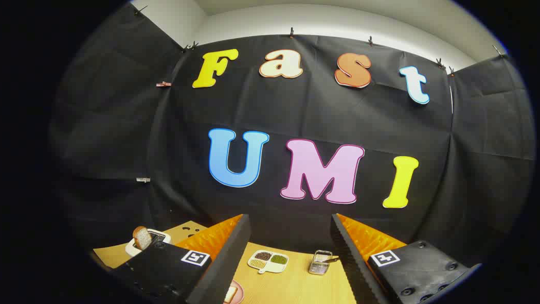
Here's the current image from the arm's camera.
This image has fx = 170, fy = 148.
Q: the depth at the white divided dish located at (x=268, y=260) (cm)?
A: 58.3cm.
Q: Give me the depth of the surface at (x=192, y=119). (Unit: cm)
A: 91.7cm.
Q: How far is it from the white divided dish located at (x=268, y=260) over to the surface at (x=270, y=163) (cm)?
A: 51.0cm.
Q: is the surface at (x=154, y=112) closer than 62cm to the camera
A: No.
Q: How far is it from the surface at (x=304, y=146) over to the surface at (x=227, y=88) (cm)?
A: 56.0cm.
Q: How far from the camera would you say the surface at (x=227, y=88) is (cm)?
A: 85.3cm.
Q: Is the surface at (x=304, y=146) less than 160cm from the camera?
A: Yes.
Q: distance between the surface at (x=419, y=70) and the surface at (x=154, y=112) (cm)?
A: 169.7cm.
